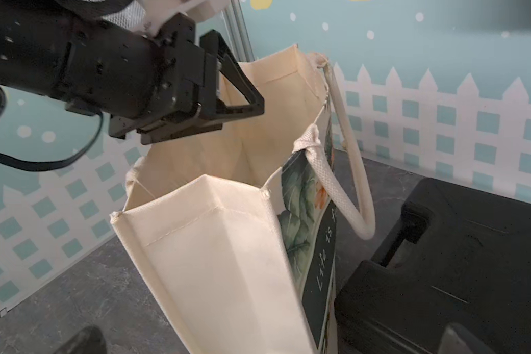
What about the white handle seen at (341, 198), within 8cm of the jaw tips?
No
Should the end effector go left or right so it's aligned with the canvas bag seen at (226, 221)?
Pretty sure it's left.
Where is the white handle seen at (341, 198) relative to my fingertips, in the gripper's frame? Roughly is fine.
You'd move 0.05m to the right, 0.06m down and 0.17m forward.
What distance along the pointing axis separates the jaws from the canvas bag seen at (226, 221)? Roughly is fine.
Estimated 0.15m.
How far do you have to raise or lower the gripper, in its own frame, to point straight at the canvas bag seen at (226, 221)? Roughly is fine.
The TCP, moving up or down in the gripper's frame to center on the canvas bag seen at (226, 221), needs to go 0.07m down.
